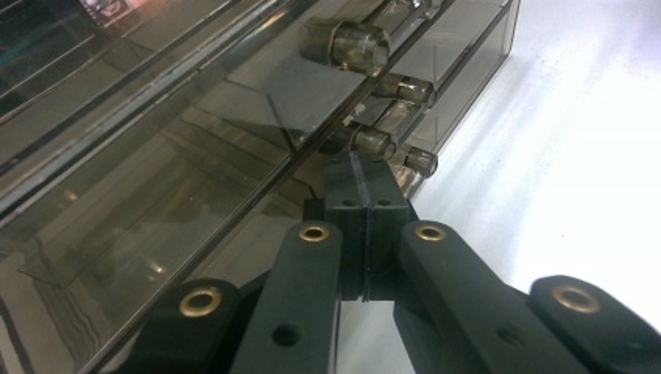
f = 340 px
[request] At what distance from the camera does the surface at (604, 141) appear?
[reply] 14.7 cm
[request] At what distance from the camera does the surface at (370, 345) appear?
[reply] 12.0 cm
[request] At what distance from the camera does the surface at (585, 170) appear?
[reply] 14.1 cm
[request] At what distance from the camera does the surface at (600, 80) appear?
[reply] 16.8 cm
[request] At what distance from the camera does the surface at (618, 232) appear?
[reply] 12.3 cm
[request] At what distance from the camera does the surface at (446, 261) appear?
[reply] 6.3 cm
